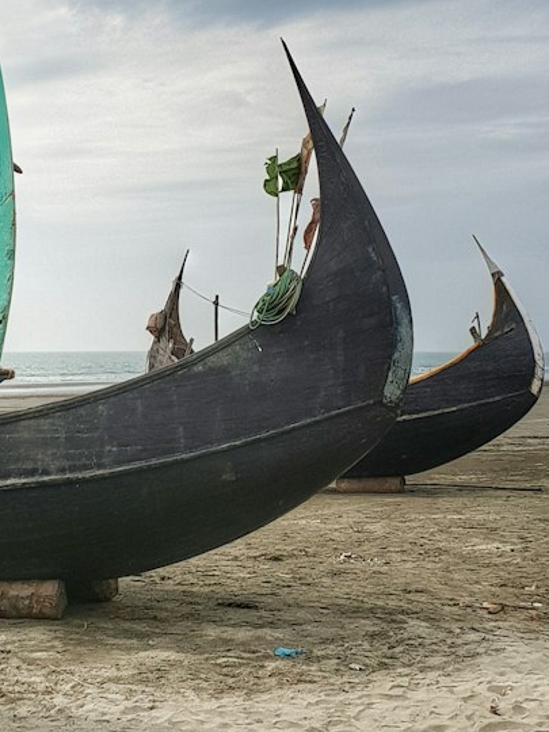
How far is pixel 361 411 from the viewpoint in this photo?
31.9 feet

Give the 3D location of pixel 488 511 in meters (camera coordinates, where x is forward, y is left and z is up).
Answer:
(15.01, -2.51, -1.67)

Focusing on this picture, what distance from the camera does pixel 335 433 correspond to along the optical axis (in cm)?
961

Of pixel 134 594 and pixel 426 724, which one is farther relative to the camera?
pixel 134 594

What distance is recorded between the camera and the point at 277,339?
965 cm

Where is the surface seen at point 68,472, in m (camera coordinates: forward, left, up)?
(8.56, 1.48, -0.75)

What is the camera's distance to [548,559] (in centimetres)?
1149

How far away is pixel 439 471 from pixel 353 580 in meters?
10.5

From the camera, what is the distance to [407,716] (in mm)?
6455

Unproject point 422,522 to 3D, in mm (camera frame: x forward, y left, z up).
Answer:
(14201, -1636, -1713)

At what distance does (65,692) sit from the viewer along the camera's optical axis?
683 centimetres

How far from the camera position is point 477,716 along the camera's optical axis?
6.45 metres

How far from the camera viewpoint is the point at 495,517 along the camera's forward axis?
47.5 ft

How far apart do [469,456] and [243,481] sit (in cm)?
1465

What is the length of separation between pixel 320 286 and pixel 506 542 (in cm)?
402

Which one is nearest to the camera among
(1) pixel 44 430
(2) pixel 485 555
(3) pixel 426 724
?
(3) pixel 426 724

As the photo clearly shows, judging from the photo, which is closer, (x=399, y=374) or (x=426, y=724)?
(x=426, y=724)

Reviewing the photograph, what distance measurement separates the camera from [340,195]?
10565mm

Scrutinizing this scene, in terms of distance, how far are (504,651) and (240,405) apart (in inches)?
102

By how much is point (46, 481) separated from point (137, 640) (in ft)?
4.03

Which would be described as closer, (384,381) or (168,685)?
(168,685)

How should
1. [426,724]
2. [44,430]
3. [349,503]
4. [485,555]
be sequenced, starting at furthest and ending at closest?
[349,503] → [485,555] → [44,430] → [426,724]

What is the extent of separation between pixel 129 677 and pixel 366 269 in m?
4.15
